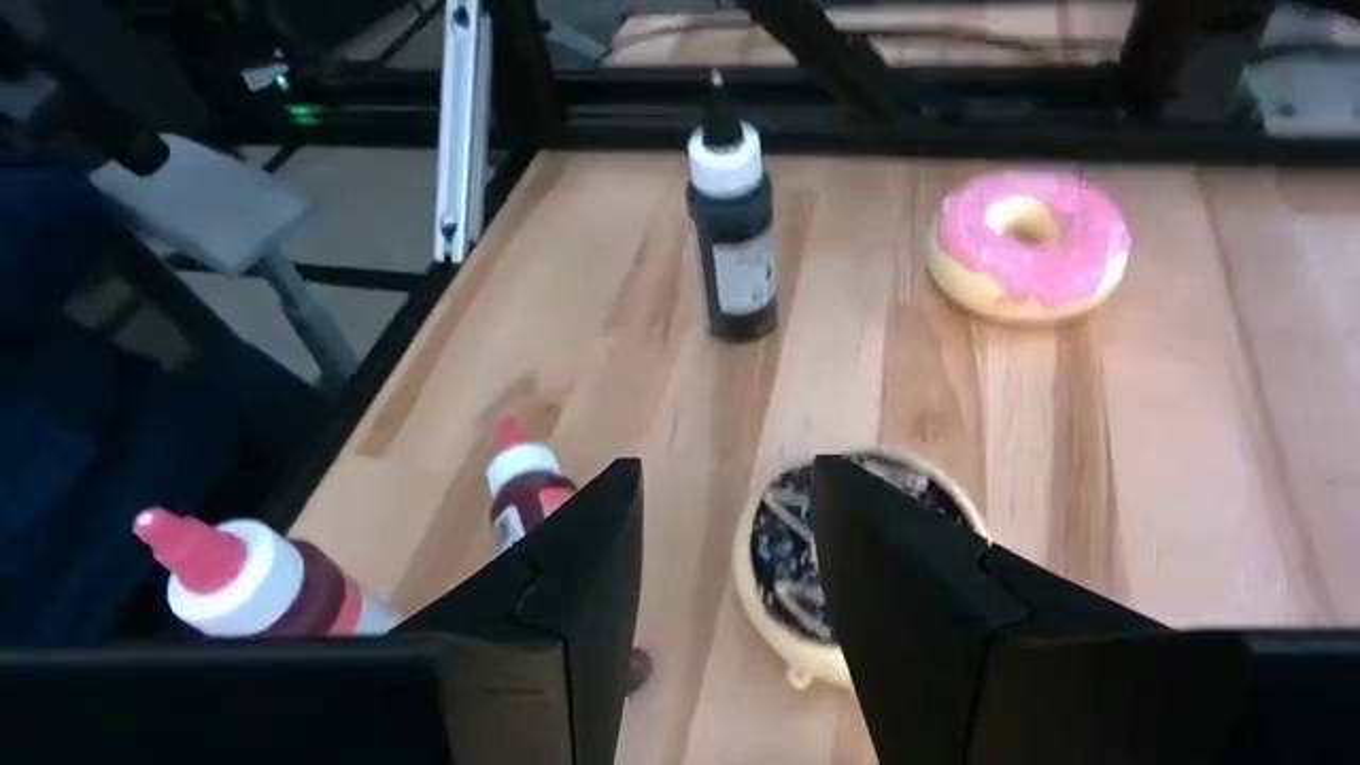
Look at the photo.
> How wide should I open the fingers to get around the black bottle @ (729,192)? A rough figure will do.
31 millimeters
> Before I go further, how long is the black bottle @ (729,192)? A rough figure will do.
109 millimeters
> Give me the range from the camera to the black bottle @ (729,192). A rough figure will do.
258 millimeters
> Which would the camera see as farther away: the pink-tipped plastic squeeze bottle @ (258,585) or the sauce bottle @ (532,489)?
the sauce bottle
